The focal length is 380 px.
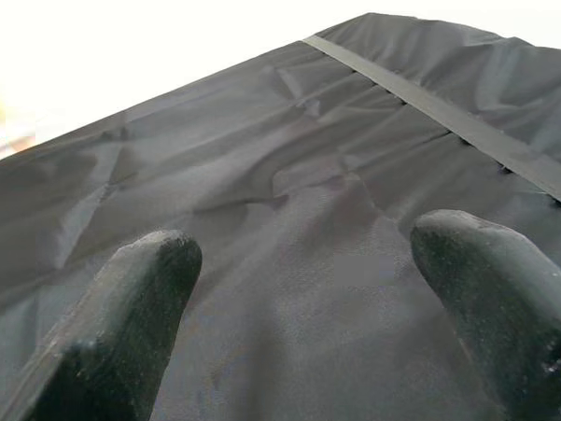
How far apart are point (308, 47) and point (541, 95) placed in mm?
312

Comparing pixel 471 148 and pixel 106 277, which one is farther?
pixel 471 148

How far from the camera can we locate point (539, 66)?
0.285m

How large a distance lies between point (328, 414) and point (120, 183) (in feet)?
0.839

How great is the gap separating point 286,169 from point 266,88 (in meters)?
0.180

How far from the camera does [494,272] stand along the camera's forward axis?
0.229ft

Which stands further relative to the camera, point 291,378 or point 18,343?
point 18,343

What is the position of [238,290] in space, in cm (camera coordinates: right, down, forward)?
(-2.1, 4.0, 18.8)

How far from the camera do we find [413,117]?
0.944ft

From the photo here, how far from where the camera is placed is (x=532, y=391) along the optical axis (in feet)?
0.207

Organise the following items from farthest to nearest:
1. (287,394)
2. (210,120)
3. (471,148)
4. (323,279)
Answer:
(210,120) > (471,148) > (323,279) > (287,394)

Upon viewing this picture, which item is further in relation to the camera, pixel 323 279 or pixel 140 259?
pixel 323 279

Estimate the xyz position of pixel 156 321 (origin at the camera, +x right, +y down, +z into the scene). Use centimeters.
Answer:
(-2.5, 2.2, 7.5)

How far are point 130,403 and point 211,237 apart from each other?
6.40 inches

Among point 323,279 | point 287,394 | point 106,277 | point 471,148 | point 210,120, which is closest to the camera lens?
point 106,277

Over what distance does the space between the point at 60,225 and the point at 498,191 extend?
29.5 centimetres

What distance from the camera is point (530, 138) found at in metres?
0.228

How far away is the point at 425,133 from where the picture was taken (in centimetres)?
26.3

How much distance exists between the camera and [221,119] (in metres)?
0.374

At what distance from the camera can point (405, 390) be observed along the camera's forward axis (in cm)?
13.9

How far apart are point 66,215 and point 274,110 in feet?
0.664

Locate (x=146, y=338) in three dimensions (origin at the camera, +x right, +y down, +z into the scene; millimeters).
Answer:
(-25, 24, 71)

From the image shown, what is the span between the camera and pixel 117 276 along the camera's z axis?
0.235ft
